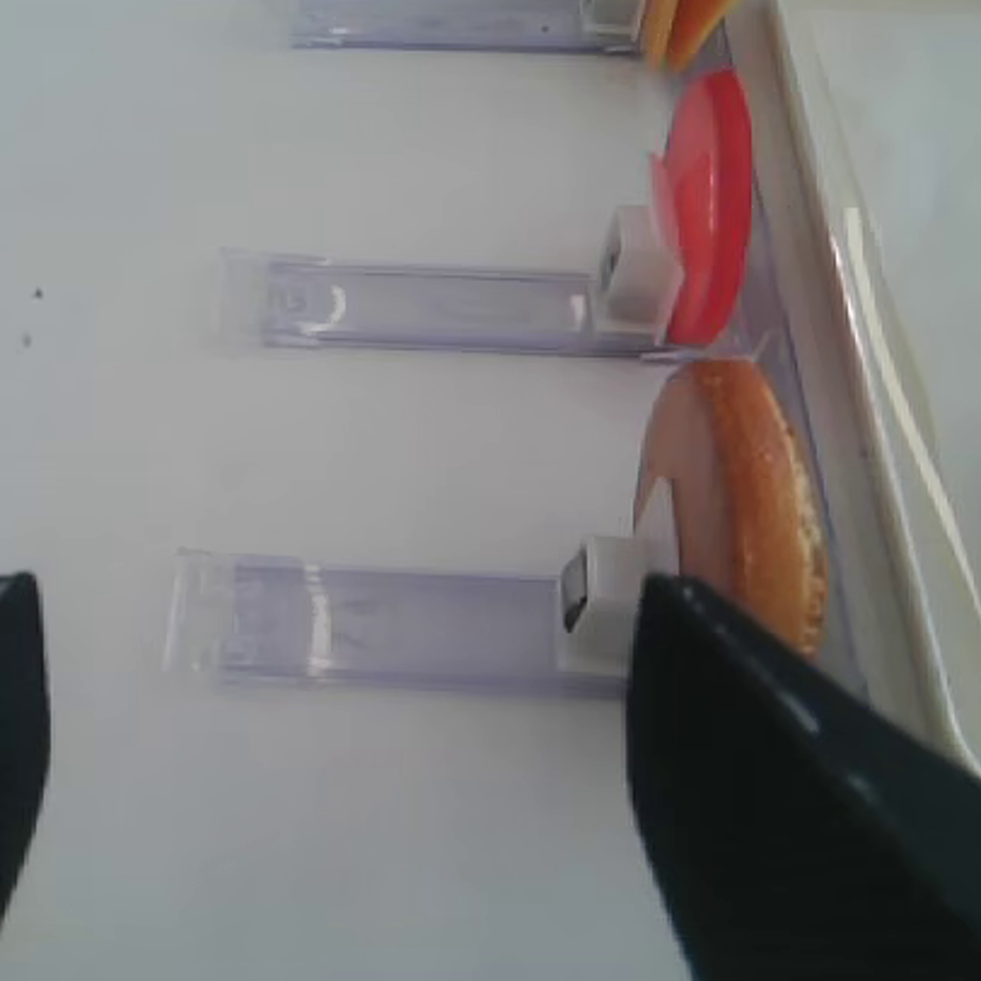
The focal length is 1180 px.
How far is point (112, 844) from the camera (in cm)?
31.6
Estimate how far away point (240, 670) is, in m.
0.343
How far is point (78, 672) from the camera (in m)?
0.346
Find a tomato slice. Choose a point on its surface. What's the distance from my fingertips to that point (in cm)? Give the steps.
Where the fingertips would meet: pixel (338, 619), depth: about 12.1 cm
Tomato slice: pixel (704, 160), depth: about 35.0 cm
Ahead = object depth - fingertip depth = 35.0 - 12.1 = 22.9 cm
Right of the fingertips: about 11.0 cm
Down from the fingertips: about -8.3 cm
Distance = sqrt(ahead^2 + right^2 + down^2) = sqrt(22.9^2 + 11.0^2 + (-8.3)^2) = 26.7 cm
